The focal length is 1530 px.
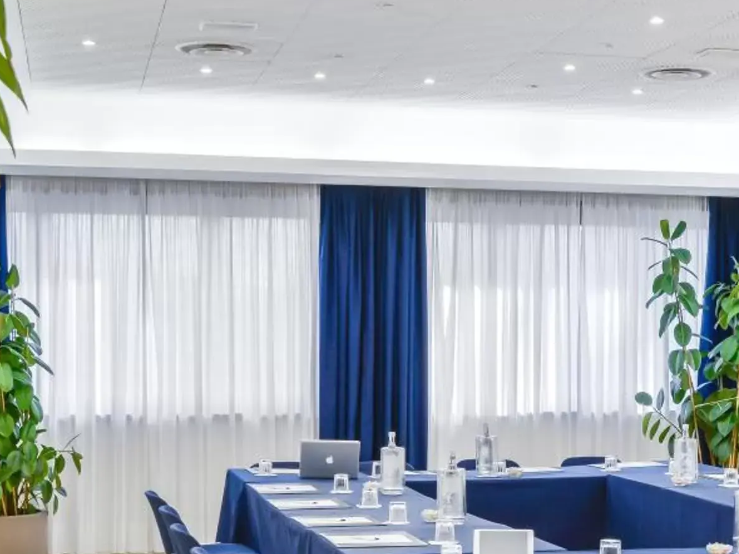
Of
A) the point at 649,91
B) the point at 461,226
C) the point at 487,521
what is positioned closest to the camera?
the point at 487,521

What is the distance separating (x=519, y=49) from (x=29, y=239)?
13.5ft

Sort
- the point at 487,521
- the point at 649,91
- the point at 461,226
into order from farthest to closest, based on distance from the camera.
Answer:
the point at 461,226, the point at 649,91, the point at 487,521

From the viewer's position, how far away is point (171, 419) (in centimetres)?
1099

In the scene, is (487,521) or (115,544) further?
(115,544)

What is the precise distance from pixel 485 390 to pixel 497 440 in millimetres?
395

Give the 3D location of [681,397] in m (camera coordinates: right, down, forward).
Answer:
(2.34, 0.90, 11.33)

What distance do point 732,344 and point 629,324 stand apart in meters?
0.90

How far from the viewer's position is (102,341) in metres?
10.9

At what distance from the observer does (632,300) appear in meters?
11.7

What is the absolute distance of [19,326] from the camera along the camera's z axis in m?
9.88

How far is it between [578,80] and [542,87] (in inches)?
14.2

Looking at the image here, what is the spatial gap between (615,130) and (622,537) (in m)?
4.02

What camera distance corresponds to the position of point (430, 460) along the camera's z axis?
11.3m

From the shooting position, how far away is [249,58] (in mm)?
8855

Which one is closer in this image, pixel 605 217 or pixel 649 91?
pixel 649 91

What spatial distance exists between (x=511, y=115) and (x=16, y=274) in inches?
141

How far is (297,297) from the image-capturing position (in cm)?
1117

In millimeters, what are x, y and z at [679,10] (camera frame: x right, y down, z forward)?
(1475, -1270, 7241)

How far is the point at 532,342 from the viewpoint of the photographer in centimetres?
1151

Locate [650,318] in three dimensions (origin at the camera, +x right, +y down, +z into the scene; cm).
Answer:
(217, 32, 1169)

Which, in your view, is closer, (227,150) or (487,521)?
(487,521)

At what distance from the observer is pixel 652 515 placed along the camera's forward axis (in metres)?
7.66
